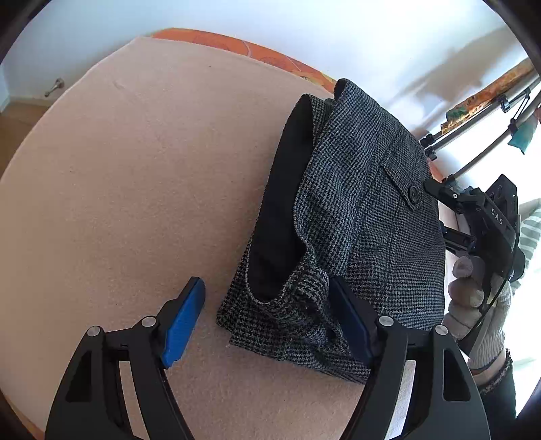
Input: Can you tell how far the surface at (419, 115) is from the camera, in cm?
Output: It's 34.5 centimetres away.
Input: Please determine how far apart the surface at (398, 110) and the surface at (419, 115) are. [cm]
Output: ~6.2 centimetres
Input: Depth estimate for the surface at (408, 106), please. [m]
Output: Approximately 0.341 metres.
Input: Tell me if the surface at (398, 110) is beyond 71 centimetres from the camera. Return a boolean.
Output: False
